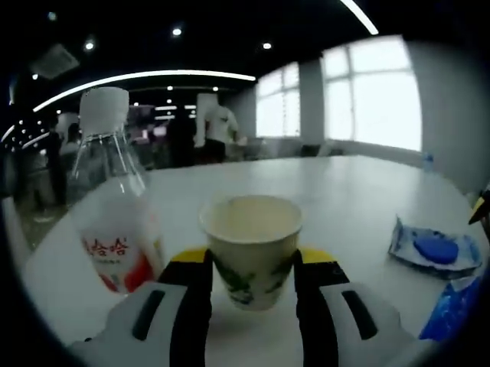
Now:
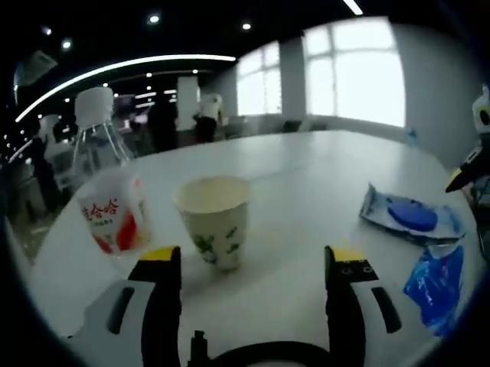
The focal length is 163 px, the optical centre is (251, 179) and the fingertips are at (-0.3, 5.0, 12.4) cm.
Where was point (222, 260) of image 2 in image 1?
[257, 301]
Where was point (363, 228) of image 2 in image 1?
[391, 265]
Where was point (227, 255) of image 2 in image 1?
[264, 295]
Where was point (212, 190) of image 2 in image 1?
[246, 214]
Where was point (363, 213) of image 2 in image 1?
[391, 250]
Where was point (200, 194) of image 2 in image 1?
[231, 218]
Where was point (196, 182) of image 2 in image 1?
[224, 203]
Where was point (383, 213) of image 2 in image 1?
[409, 248]
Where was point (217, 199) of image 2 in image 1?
[255, 225]
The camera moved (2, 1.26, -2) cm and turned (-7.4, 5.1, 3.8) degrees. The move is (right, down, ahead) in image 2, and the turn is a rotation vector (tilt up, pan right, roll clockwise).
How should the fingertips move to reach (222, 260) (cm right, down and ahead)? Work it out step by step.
Match in image 1: (257, 301)
Lens distortion: too large to triangulate
Depth ≈ 13.1 cm
Right of the camera ≈ -2.6 cm
Down from the camera ≈ 7.2 cm
Offset = (right, down, depth) - fingertips = (-2.6, 7.2, 13.1) - (-0.3, 5.0, 12.4) = (-2.3, 2.2, 0.7) cm
Between the fingers? no
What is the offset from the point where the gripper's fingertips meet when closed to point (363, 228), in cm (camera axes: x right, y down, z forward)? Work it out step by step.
Match in image 1: (391, 265)
Lens distortion: too large to triangulate
Depth ≈ 17.9 cm
Right of the camera ≈ 15.5 cm
Down from the camera ≈ 6.8 cm
Offset = (right, down, depth) - fingertips = (15.5, 6.8, 17.9) - (-0.3, 5.0, 12.4) = (15.8, 1.8, 5.5) cm
Between the fingers? no
